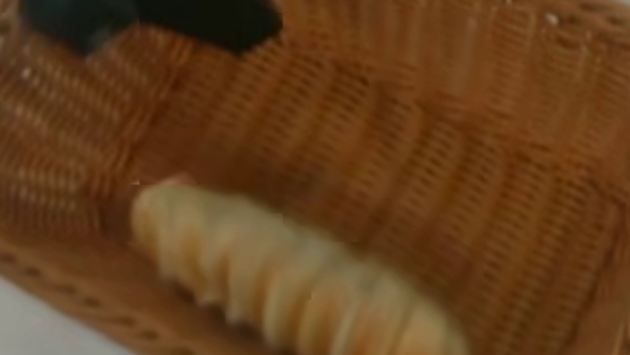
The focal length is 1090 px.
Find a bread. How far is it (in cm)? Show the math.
Location: (326, 305)
Edge pixels: (269, 345), (327, 236)
Size in the image = √((327 - 269)² + (345 - 236)²) = 123 px
Actual size ≈ 5.1 cm
Distance from the camera = focal length · actual size / size in the image = 1090 · 5.1 / 123 = 45.2 cm
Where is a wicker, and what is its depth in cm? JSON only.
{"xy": [469, 113], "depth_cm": 49.0}
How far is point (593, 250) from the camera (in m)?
0.476
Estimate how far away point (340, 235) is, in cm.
48.4
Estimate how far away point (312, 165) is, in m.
0.493
